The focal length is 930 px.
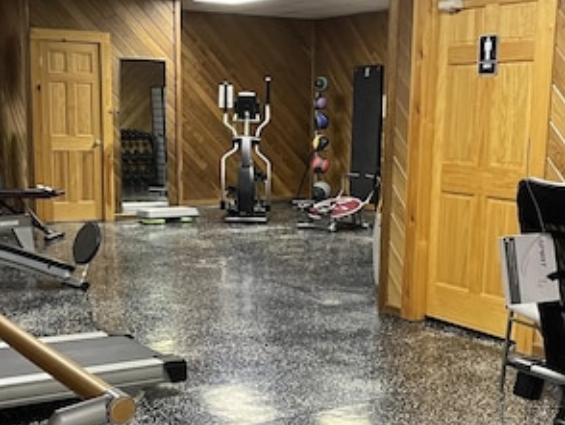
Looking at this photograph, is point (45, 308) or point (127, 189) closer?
point (45, 308)

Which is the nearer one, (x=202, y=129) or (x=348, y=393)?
(x=348, y=393)

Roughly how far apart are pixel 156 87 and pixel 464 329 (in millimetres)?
10168

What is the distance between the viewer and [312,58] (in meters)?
14.2

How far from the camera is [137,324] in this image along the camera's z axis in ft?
19.0

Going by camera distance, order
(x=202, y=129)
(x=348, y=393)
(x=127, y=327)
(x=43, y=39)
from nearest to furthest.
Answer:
(x=348, y=393), (x=127, y=327), (x=43, y=39), (x=202, y=129)

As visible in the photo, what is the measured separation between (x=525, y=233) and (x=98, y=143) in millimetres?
8998

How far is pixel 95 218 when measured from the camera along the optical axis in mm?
11262

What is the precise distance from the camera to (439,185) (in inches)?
234

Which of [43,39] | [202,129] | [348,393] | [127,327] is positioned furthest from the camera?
[202,129]

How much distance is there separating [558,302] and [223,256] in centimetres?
606

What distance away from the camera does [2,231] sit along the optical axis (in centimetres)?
769

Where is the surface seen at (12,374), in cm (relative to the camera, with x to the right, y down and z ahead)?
(-120, 71, 406)

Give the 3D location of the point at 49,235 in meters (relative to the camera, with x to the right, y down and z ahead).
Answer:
(-2.12, 0.21, 8.42)

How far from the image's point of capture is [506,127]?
542 cm

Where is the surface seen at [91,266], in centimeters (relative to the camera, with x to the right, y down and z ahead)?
(-163, 46, 792)

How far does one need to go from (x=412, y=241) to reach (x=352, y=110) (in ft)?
23.9

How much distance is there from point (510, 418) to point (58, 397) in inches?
79.4

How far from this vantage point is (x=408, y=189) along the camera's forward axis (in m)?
5.98

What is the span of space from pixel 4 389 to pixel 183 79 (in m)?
9.72

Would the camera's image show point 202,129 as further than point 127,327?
Yes

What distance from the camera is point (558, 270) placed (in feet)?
8.73

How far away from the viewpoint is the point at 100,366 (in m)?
4.20
